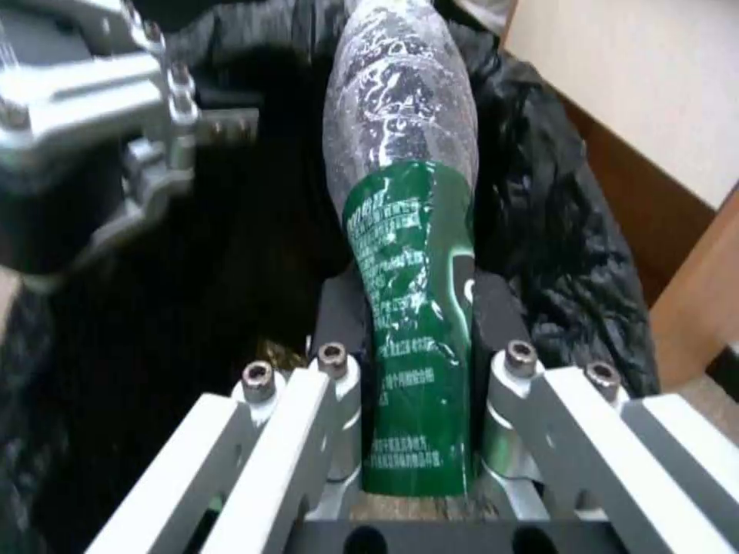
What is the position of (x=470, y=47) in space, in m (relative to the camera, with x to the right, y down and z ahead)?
(0.046, -0.079, 0.171)

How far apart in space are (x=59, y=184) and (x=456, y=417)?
12.0 centimetres

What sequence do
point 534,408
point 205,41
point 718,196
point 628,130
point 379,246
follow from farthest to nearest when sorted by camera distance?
point 628,130
point 718,196
point 205,41
point 379,246
point 534,408

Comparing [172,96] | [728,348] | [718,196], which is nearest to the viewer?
[172,96]

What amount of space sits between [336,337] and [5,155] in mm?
90

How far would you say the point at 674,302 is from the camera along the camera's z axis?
1.467 ft

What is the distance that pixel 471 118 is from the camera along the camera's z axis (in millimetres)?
124

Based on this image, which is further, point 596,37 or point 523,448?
point 596,37

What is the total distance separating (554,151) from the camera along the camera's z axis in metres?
0.162

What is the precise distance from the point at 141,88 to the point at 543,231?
0.543ft

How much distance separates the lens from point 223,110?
153 mm

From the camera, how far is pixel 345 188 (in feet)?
0.377

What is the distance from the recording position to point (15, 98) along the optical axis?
0.096 metres

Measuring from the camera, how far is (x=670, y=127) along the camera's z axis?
16.44 inches

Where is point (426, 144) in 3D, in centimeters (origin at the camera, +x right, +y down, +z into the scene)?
(1.6, -2.8, 10.7)

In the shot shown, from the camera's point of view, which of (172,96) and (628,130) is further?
(628,130)

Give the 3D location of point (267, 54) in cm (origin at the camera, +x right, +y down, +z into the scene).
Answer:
(-4.4, -7.2, 16.0)

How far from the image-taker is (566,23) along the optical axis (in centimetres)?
52.1

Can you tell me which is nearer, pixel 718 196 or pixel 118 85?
pixel 118 85

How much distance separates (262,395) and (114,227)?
80 mm

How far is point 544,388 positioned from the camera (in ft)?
0.253

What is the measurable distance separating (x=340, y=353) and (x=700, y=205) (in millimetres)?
492

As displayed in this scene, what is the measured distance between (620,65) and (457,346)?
50.9 cm
